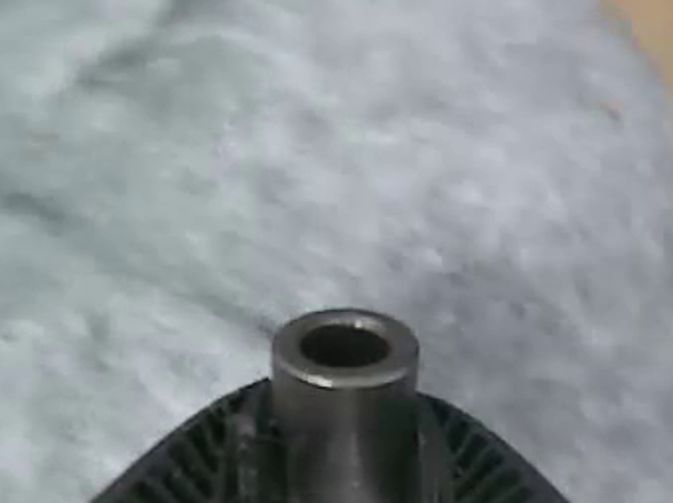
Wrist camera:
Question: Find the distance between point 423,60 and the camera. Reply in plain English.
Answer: Looking through the camera, point 423,60 is about 13.7 cm away.

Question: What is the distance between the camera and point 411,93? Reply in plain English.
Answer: Along the camera's viewing axis, point 411,93 is 13.7 cm out.

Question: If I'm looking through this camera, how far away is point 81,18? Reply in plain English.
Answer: Relative to the camera, point 81,18 sits at a depth of 13.7 cm.

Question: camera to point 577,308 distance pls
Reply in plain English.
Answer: From where the picture was taken, point 577,308 is about 13.9 cm away.

